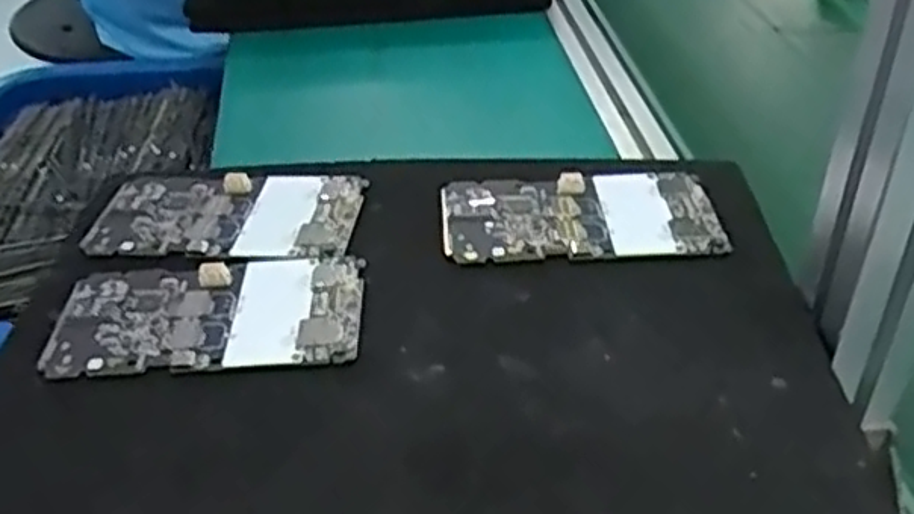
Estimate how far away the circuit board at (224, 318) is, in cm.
38.8
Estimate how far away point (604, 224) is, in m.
0.434
